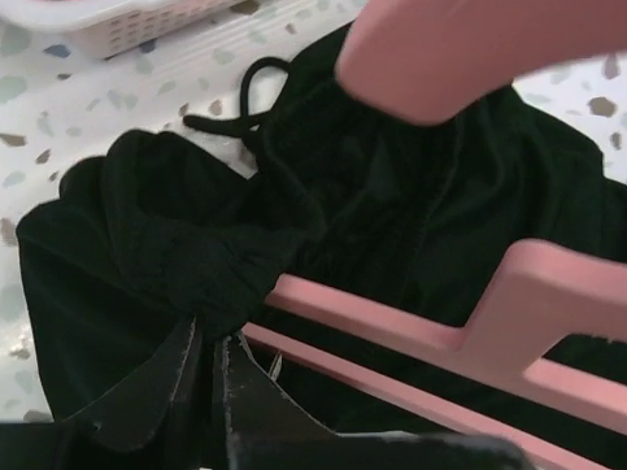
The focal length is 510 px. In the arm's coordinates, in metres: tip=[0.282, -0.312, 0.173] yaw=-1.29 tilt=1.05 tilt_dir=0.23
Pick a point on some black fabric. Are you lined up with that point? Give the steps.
Black fabric: pixel (368, 204)
Going straight down, the gripper lands at: (197, 340)
Offset right in the image ≈ 0.093 m
Offset up in the image ≈ 0.075 m
Image right, in the arm's axes = (cos(yaw), sin(yaw)) = (cos(-1.29), sin(-1.29)) = (0.277, -0.961)
Image up, in the arm's axes = (-sin(yaw), cos(yaw)) = (0.961, 0.277)
Move = offset right × image right + offset up × image up = 0.093 × (0.277, -0.961) + 0.075 × (0.961, 0.277) = (0.098, -0.069) m
Goal = tip + move = (0.282, -0.312) + (0.098, -0.069) = (0.380, -0.381) m
Distance to move = √(0.098² + (-0.069)²) = 0.120 m
Lined up (within 0.02 m)? 0.120 ≥ 0.02, so no
